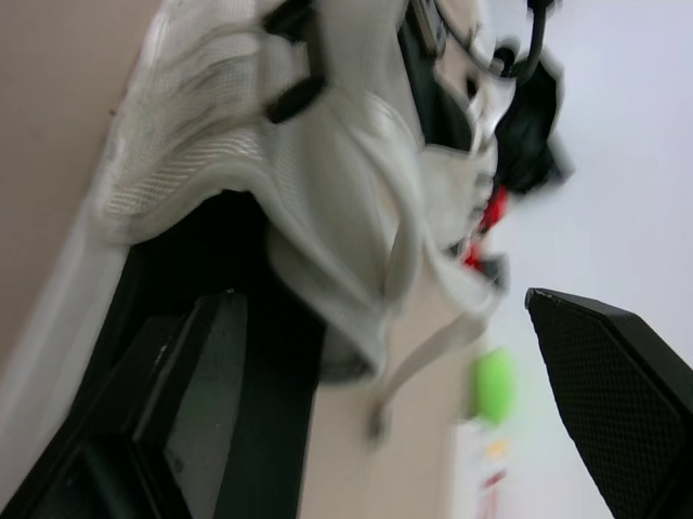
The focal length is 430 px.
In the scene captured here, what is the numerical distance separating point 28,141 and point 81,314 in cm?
4.5

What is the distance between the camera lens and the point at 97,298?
11.6 centimetres

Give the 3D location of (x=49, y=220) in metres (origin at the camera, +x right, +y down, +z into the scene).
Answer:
(-0.075, -0.011, 0.104)

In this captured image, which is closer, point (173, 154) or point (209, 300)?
point (209, 300)

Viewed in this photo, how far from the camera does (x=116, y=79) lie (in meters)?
0.121

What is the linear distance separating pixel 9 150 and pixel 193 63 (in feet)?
0.179

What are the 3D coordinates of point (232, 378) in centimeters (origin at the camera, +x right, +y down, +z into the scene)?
(-2.4, 2.4, 8.8)

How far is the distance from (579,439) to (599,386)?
0.013 metres

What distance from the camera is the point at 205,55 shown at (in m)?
0.124

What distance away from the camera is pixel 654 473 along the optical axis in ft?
0.205

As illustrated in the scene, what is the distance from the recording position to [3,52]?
0.312ft

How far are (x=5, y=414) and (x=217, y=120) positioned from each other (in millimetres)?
88

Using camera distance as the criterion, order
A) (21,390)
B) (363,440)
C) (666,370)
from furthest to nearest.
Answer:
(363,440) → (21,390) → (666,370)

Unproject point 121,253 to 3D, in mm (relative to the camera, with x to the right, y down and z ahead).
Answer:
(-66, -3, 121)

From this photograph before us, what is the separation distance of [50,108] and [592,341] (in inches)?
5.26

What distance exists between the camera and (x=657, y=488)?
6.2 cm

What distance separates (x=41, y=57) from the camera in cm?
10.3

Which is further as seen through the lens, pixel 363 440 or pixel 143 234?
pixel 363 440

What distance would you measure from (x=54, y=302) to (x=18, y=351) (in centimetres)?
1.4

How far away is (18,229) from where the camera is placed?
3.86 inches

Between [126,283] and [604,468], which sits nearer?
[604,468]

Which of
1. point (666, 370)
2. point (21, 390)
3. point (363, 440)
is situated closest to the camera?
point (666, 370)

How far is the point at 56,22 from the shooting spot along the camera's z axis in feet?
0.348
